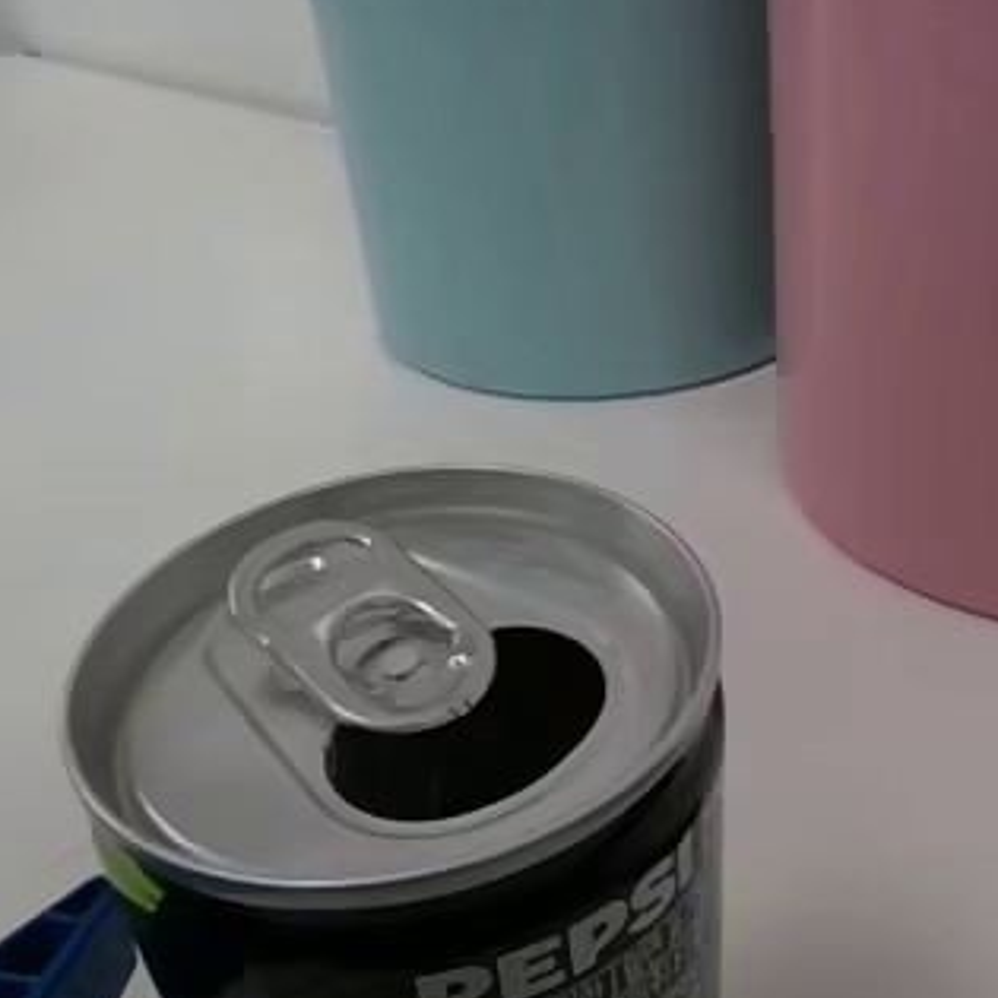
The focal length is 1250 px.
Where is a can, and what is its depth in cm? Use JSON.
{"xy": [426, 860], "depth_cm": 8.4}
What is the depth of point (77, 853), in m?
0.224
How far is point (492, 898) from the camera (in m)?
0.086
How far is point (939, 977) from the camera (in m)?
0.188
